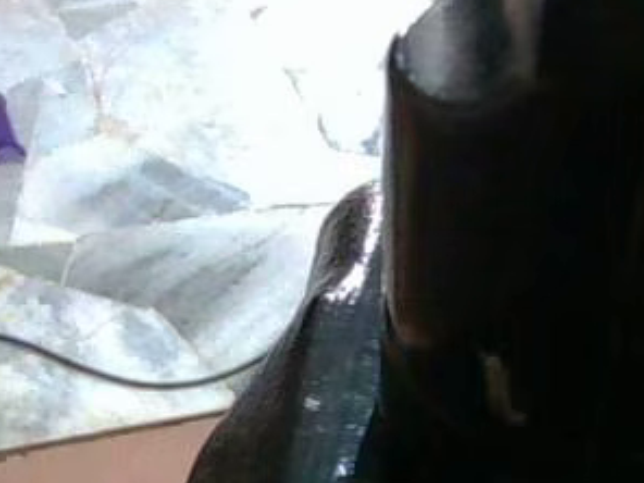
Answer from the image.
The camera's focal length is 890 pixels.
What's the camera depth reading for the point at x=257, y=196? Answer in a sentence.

The point at x=257, y=196 sits about 4.1 feet away.

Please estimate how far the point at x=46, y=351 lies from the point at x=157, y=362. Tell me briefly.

Looks like 0.4 feet.

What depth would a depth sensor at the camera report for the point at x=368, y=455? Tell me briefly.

Roughly 0.2 feet.

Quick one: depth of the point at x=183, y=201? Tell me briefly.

Approximately 4.1 feet.

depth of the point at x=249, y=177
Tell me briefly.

About 4.2 feet from the camera.

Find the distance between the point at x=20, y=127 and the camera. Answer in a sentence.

I'd say 4.4 feet.

